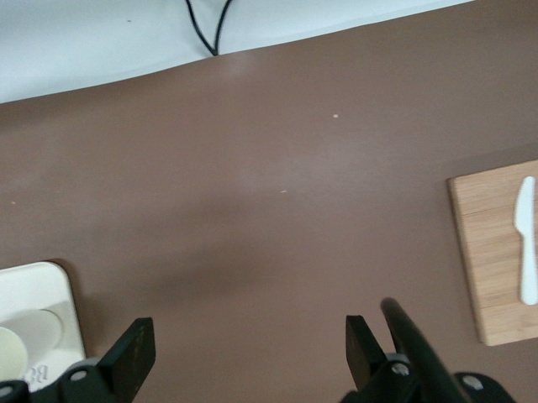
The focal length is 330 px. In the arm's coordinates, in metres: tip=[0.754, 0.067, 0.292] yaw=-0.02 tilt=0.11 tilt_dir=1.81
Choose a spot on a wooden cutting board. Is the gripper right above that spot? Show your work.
Wooden cutting board: pixel (492, 252)
Going straight down, the gripper lands at: (267, 243)
Offset right in the picture ≈ 0.308 m
Offset up in the picture ≈ -0.015 m
Picture right, in the arm's axes = (cos(yaw), sin(yaw)) = (cos(-0.02), sin(-0.02)) = (1.000, -0.020)
Picture up, in the arm's axes = (-sin(yaw), cos(yaw)) = (0.020, 1.000)
Move = offset right × picture right + offset up × picture up = 0.308 × (1.000, -0.020) + (-0.015) × (0.020, 1.000) = (0.308, -0.021) m
New position = tip + move = (0.754, 0.067) + (0.308, -0.021) = (1.062, 0.046) m
Distance to move = √(0.308² + (-0.021)²) = 0.309 m
Lined up (within 0.02 m)? 0.309 ≥ 0.02, so no
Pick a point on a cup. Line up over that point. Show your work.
Cup: pixel (38, 329)
Going straight down, the gripper lands at: (267, 243)
Offset right in the picture ≈ -0.320 m
Offset up in the picture ≈ -0.116 m
Picture right, in the arm's axes = (cos(yaw), sin(yaw)) = (cos(-0.02), sin(-0.02)) = (1.000, -0.020)
Picture up, in the arm's axes = (-sin(yaw), cos(yaw)) = (0.020, 1.000)
Move = offset right × picture right + offset up × picture up = -0.320 × (1.000, -0.020) + (-0.116) × (0.020, 1.000) = (-0.322, -0.110) m
New position = tip + move = (0.754, 0.067) + (-0.322, -0.110) = (0.432, -0.043) m
Distance to move = √((-0.322)² + (-0.110)²) = 0.340 m
Lined up to begin with (within 0.02 m)? 0.340 ≥ 0.02, so no
